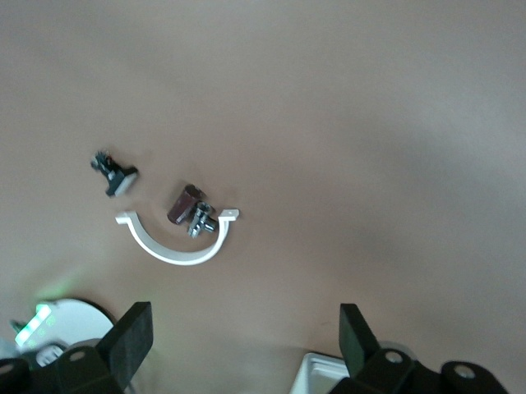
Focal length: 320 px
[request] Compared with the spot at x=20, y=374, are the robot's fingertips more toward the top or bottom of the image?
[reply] top
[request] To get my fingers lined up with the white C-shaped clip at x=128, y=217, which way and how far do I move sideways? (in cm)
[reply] 21 centimeters to the left
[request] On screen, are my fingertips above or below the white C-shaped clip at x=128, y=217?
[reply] below
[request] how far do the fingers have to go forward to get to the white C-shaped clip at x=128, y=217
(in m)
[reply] 0.34 meters
